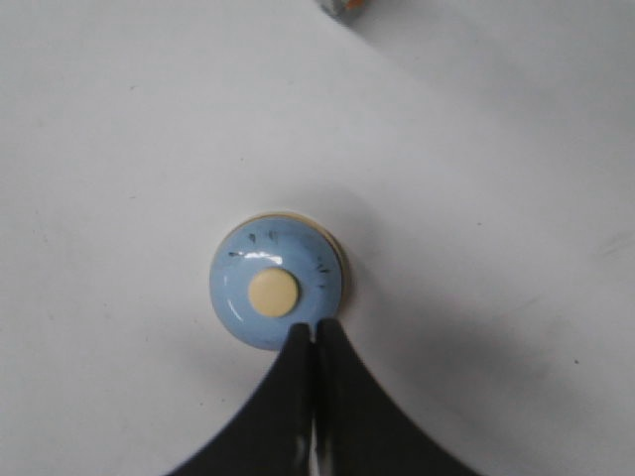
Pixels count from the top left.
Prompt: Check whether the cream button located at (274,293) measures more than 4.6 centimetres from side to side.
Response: no

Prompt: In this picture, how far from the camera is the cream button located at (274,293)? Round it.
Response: Somewhere near 20 centimetres.

